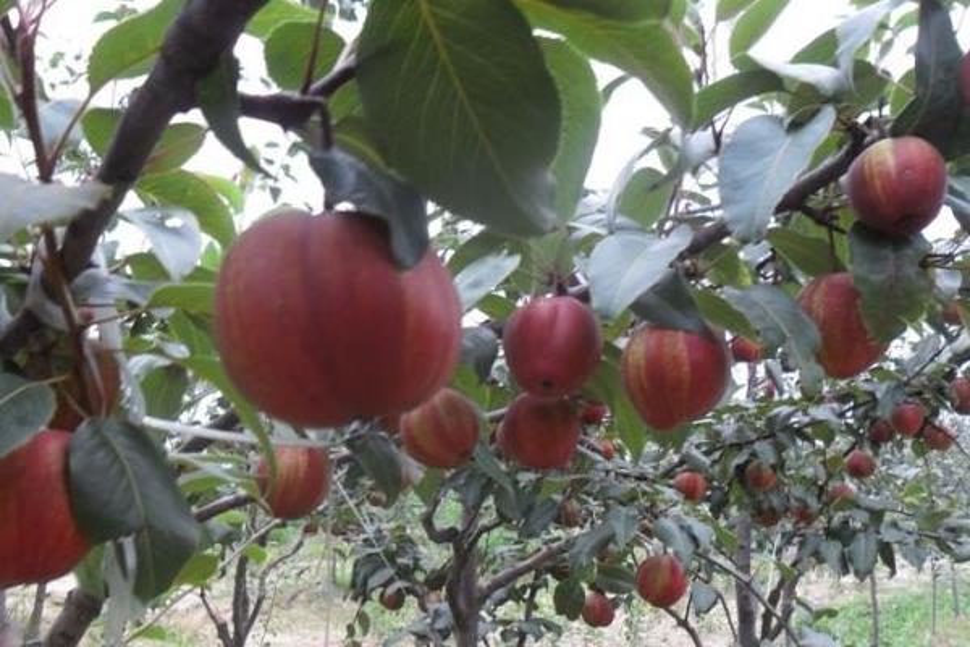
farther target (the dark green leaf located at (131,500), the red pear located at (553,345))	the red pear
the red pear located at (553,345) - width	2.2 inches
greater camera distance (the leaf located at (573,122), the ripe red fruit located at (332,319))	the leaf
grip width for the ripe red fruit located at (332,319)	3.1 inches
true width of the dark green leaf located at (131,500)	1.8 inches
